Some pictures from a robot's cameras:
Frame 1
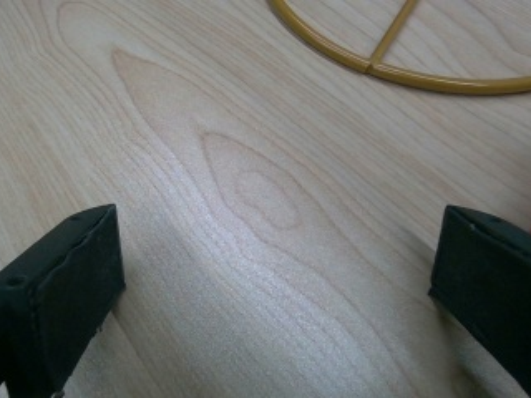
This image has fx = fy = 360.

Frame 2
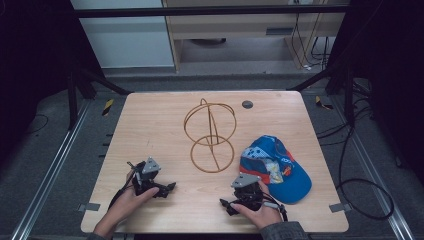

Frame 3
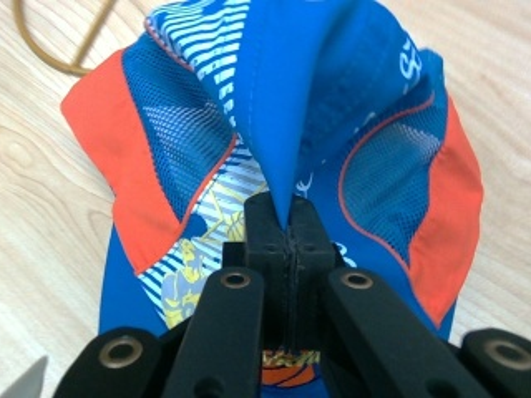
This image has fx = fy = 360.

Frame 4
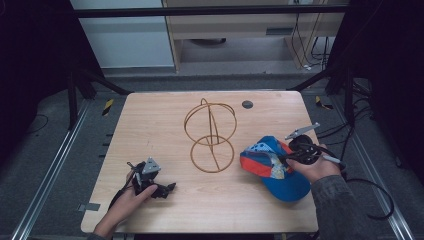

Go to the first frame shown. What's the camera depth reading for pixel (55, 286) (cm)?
Roughly 5.9 cm
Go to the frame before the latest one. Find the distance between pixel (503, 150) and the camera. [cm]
Roughly 22.1 cm
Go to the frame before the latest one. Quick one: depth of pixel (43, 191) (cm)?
Roughly 21.8 cm
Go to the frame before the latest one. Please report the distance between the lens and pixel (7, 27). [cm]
Roughly 25.0 cm
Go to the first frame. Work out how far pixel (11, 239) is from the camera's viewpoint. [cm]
Roughly 10.0 cm
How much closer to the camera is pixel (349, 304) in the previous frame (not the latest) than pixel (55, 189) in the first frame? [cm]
4.3 cm
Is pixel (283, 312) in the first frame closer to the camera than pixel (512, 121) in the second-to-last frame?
Yep
